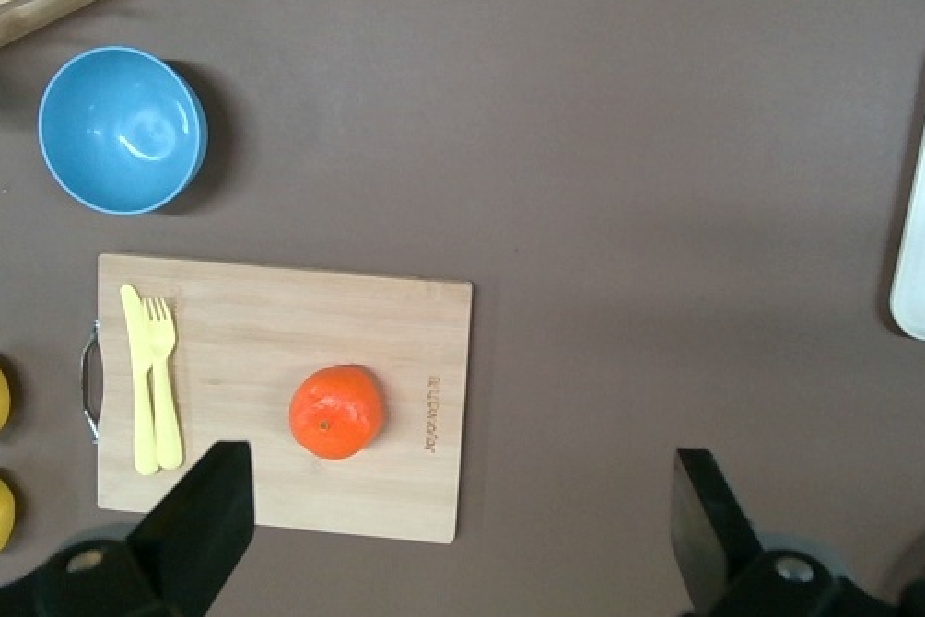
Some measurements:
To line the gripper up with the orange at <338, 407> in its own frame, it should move 5.0 in left and 5.0 in down.
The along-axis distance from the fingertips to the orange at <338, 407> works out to 15.8 in.
